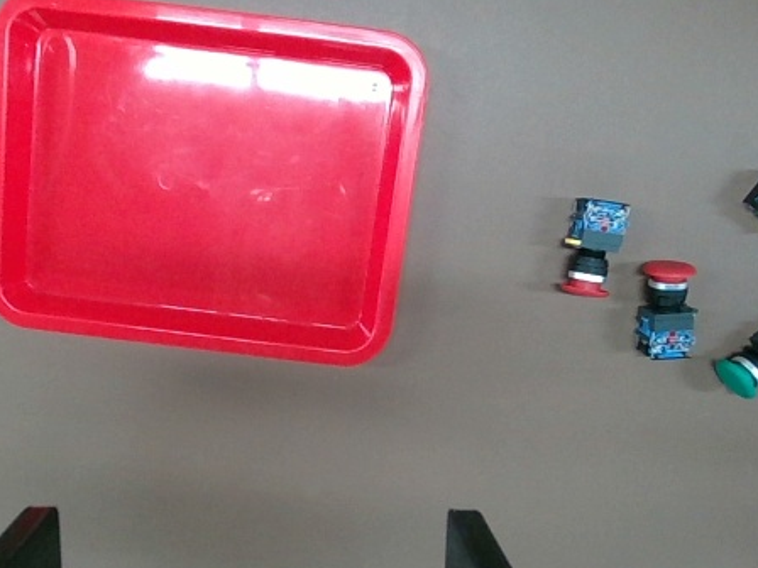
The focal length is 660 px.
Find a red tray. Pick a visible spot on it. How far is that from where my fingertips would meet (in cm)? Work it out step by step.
Where the fingertips would meet: at (255, 523), depth ≈ 16.4 cm
Red tray: at (198, 188), depth ≈ 53.9 cm
Ahead = object depth − fingertip depth = 53.9 − 16.4 = 37.5 cm
Right of the fingertips ≈ -7.0 cm
Down from the fingertips ≈ -13.4 cm
Total distance = √(ahead² + right² + down²) = √(37.5² + (-7.0)² + (-13.4)²) = 40.4 cm
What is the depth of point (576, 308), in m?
0.563
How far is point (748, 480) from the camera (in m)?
0.599
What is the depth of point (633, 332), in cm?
56.7
